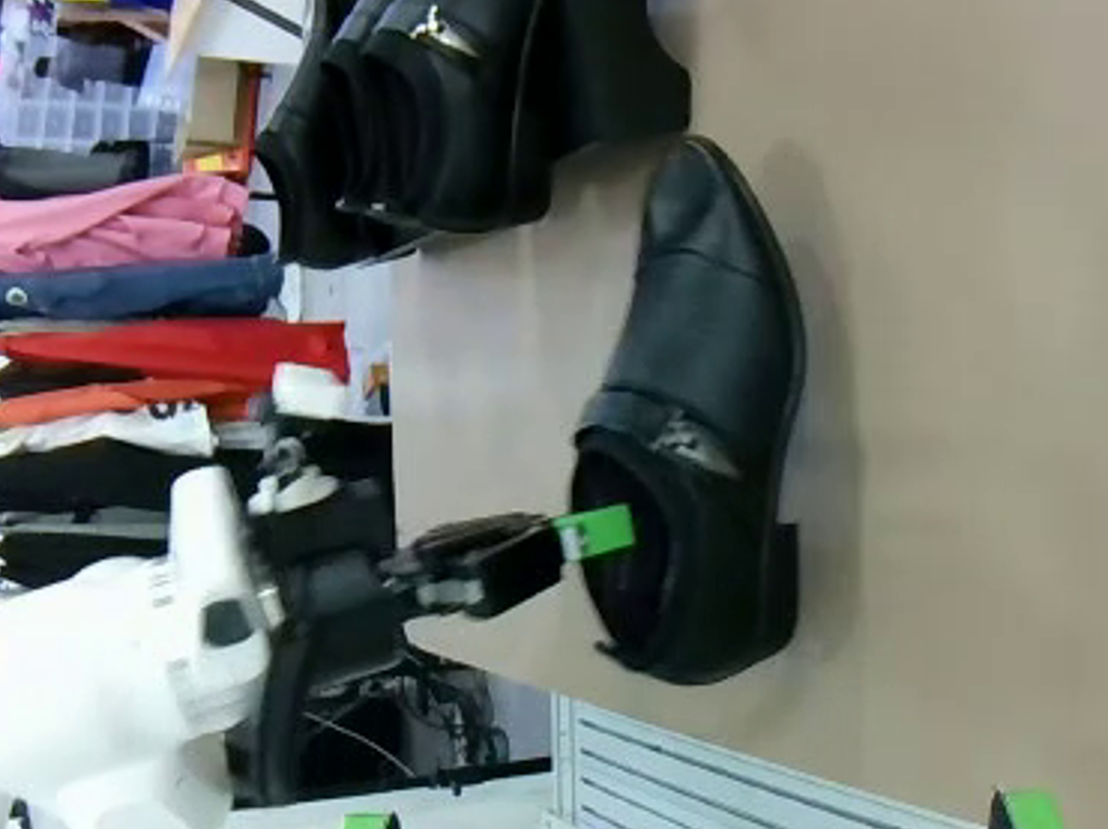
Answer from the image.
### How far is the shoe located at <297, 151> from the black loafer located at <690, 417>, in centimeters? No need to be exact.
~39 cm

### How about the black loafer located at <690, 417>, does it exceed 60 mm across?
yes

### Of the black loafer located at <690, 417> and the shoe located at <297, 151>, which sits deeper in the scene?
the shoe

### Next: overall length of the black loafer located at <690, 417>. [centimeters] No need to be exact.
~28 cm

